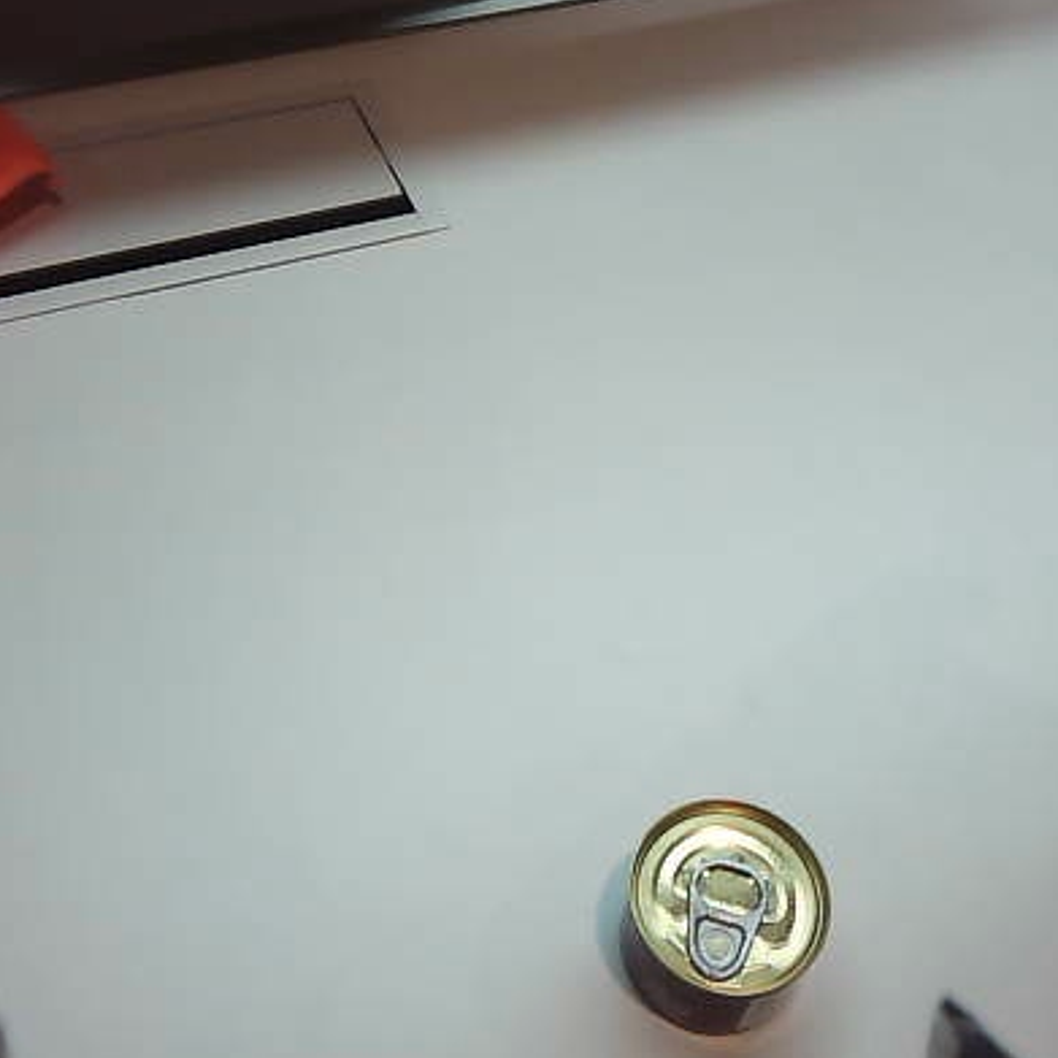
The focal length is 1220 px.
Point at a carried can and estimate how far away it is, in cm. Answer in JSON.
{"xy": [726, 921], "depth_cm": 32.5}
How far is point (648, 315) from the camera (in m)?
0.524
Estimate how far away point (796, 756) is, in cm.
39.9
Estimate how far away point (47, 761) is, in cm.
38.2
